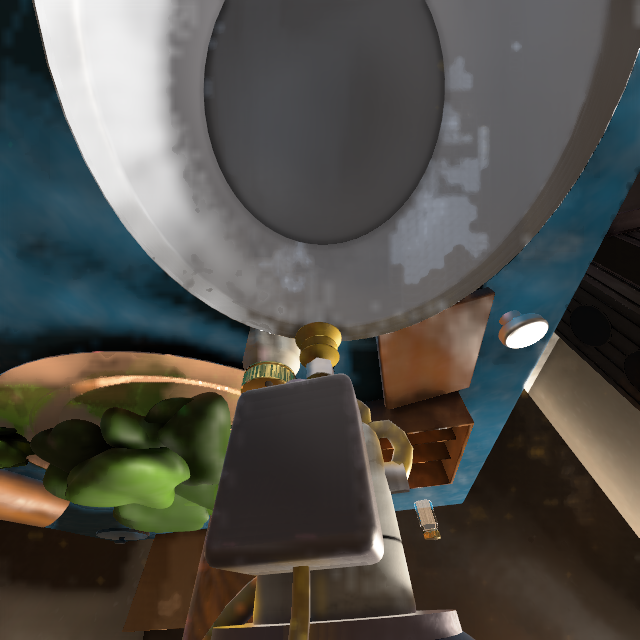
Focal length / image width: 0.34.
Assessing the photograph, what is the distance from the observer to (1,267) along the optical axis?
0.757ft

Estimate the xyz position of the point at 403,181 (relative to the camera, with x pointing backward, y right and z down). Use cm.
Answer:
(-19.6, 6.5, -10.8)

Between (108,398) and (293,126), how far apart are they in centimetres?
42.7

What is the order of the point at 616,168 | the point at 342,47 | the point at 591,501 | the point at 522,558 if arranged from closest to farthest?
the point at 342,47 < the point at 616,168 < the point at 522,558 < the point at 591,501

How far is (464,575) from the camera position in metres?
1.163

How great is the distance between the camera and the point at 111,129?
85mm

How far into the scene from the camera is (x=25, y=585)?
90.7 cm

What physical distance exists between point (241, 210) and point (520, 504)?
6.132 feet

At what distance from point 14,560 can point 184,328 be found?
139.9cm

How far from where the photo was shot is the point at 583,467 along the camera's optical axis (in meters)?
1.343

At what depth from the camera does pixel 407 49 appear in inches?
5.87

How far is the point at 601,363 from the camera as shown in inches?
25.69

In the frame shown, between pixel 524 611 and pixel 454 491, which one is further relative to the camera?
pixel 524 611

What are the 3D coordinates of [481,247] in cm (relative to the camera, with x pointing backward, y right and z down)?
(-12.4, 8.0, -3.6)

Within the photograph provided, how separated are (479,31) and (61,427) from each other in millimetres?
533

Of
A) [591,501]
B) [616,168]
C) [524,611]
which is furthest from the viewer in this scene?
[591,501]

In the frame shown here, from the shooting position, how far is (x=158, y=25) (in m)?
0.097

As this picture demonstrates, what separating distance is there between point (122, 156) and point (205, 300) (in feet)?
0.199

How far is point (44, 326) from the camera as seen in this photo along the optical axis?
0.278 meters

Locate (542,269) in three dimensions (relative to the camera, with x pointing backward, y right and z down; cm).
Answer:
(-26.0, 23.1, -5.2)

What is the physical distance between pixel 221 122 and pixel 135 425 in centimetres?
34.8

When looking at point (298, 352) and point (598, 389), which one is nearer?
point (298, 352)

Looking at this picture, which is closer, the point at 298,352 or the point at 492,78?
the point at 492,78
